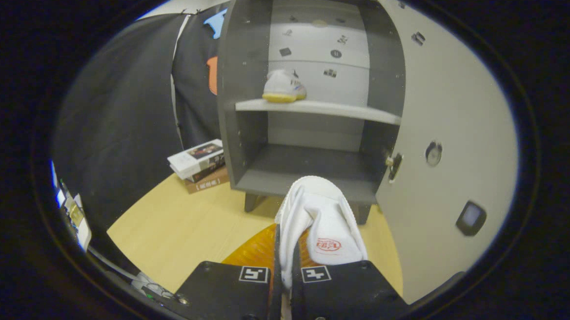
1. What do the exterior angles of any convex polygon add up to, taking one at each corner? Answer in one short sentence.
They add up to 360 degrees.
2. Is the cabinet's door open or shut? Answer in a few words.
It is open.
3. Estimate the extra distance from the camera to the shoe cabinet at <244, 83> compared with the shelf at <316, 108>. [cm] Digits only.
5.0
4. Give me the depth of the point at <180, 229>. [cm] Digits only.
33.1
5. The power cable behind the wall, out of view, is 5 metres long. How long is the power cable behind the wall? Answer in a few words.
5 metres
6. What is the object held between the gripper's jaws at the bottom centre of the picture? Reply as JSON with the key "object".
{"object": "shoe"}
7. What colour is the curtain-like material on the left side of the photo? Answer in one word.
Black
